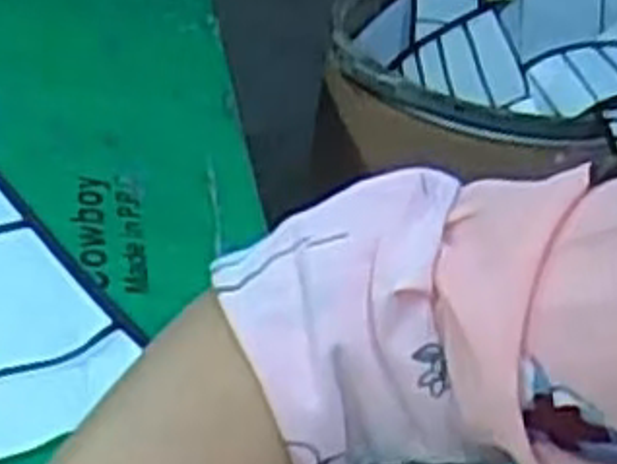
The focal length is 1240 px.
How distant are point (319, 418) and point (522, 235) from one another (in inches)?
2.59

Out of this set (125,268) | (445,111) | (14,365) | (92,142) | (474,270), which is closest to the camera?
(474,270)

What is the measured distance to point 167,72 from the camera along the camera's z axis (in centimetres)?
81.4

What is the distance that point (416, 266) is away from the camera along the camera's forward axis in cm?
30.0

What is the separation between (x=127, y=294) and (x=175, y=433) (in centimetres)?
32.6

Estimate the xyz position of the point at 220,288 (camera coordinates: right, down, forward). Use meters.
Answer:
(-0.023, 0.015, 0.322)

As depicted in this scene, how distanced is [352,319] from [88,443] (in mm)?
71

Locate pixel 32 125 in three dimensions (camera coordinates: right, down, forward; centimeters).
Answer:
(-16.6, -6.4, 73.3)

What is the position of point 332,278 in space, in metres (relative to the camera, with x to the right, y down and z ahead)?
(0.006, 0.011, 0.307)

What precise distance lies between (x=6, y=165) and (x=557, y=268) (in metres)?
0.465

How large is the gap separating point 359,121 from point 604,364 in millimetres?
1057

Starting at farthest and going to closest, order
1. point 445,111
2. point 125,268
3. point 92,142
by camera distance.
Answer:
point 445,111 → point 92,142 → point 125,268

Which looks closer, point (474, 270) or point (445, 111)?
point (474, 270)

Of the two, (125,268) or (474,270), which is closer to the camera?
(474,270)

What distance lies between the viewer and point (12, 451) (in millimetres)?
503

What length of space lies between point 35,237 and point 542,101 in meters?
0.724

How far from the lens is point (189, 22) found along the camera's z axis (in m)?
0.887

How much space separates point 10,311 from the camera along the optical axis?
1.874 ft

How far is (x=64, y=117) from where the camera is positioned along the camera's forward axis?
74.1 cm

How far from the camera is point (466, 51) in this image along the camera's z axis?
1.215 metres

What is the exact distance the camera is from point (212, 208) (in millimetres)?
697

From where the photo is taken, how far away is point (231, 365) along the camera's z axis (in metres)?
0.302

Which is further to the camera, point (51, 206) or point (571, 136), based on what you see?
point (571, 136)
